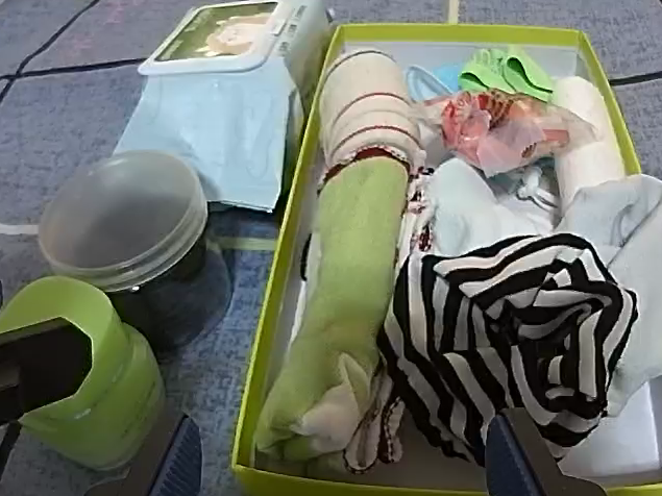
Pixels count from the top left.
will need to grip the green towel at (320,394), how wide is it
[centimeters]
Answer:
Around 2.6 centimeters across.
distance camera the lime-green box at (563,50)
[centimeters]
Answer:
The lime-green box at (563,50) sits about 36.4 centimeters away.
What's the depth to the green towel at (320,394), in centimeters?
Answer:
Maybe 19.2 centimeters.
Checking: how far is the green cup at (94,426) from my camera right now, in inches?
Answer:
That's 8.2 inches.
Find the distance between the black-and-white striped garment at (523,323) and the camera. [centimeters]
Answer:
That's 18.7 centimeters.
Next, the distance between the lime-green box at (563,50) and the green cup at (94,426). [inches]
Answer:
Straight line: 13.0 inches.
